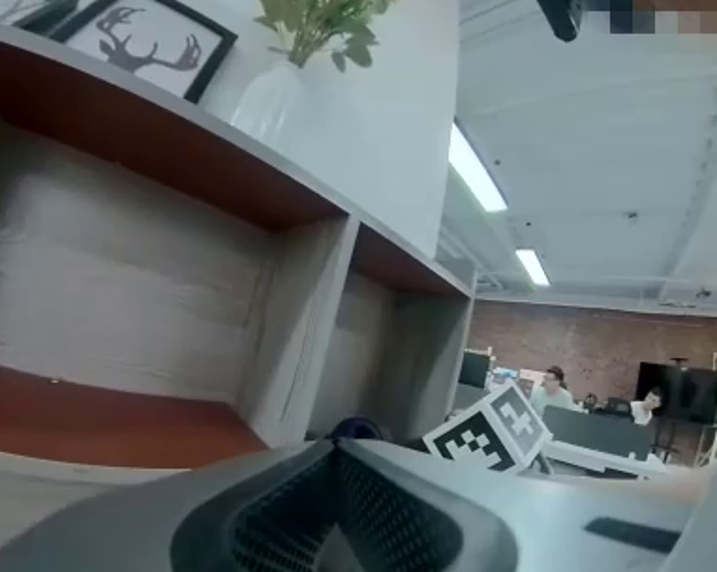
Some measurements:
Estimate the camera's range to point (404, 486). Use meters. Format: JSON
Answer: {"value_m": 0.072}
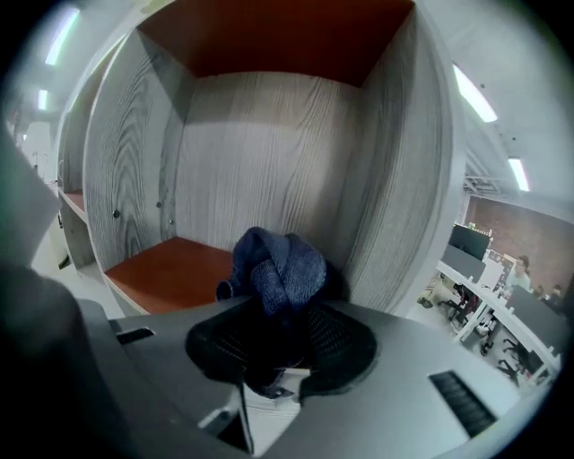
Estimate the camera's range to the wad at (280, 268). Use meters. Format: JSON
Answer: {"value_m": 0.088}
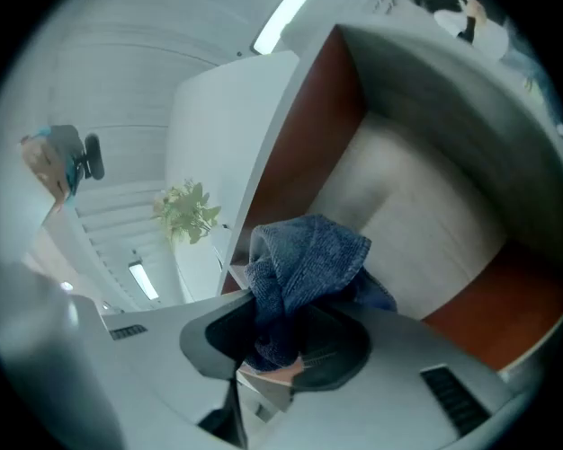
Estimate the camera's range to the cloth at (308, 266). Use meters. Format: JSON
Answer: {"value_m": 0.079}
